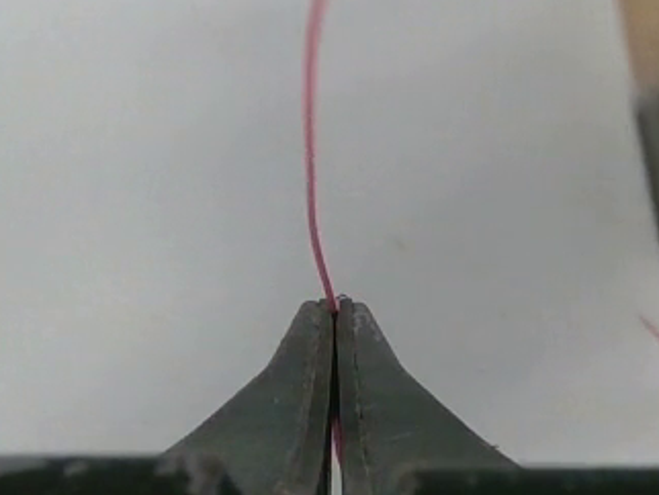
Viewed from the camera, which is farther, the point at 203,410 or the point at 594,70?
the point at 594,70

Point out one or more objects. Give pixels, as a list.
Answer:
- very thin pink-red cable (310, 103)

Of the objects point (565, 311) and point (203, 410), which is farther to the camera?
point (565, 311)

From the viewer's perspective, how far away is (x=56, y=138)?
344 millimetres

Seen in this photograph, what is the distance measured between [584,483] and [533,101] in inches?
13.95

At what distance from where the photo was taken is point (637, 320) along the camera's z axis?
1.179 ft

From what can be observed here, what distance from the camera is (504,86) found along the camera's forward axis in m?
0.37

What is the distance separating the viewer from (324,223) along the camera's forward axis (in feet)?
1.15

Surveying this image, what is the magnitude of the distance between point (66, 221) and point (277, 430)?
27.6 cm

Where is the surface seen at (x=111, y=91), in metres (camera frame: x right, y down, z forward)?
(-0.095, -0.068, 0.349)

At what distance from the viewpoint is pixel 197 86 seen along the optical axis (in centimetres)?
35.3

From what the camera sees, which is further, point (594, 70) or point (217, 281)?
point (594, 70)

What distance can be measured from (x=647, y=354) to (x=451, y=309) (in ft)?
0.30

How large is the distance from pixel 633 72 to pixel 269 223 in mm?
187

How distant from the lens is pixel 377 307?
0.35 metres

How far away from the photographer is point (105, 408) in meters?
0.33

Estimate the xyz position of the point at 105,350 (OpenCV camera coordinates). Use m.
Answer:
(-0.093, 0.043, 0.334)

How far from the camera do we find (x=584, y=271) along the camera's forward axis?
360 millimetres
